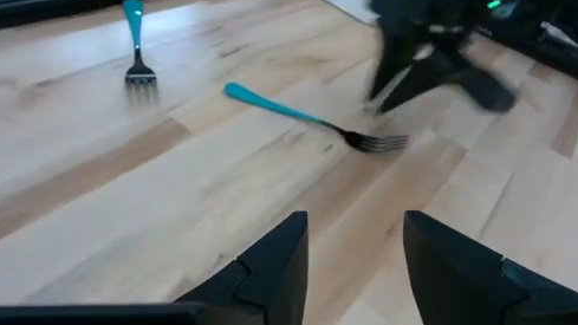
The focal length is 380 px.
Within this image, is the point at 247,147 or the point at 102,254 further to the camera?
the point at 247,147

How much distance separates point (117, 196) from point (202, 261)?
0.252 feet

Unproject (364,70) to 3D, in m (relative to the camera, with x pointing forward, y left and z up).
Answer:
(0.435, -0.088, 0.106)

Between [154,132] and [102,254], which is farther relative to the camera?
[154,132]

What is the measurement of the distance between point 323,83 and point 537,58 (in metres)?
0.364

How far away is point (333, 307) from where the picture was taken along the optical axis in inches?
8.99

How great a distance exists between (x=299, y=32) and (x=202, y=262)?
0.332 meters

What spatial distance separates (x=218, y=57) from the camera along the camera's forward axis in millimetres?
407

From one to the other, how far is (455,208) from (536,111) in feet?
0.748

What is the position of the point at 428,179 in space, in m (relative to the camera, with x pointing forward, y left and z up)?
(0.320, -0.120, -0.014)

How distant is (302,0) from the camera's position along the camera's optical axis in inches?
21.65

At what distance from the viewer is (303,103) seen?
0.372 meters

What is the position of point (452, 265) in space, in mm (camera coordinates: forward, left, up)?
(73, -32, -20)

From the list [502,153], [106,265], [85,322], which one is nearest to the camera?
[85,322]

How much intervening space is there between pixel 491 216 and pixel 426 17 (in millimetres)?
167

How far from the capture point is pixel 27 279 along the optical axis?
0.220 m

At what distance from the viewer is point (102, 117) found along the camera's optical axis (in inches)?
12.52

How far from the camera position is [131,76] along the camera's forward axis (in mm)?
353

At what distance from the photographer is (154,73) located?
0.363m

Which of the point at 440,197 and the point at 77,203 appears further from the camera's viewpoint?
the point at 440,197

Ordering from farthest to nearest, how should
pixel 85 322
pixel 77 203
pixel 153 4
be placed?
pixel 153 4 > pixel 77 203 > pixel 85 322

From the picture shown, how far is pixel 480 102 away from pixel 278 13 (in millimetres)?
317

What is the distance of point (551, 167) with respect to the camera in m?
0.358
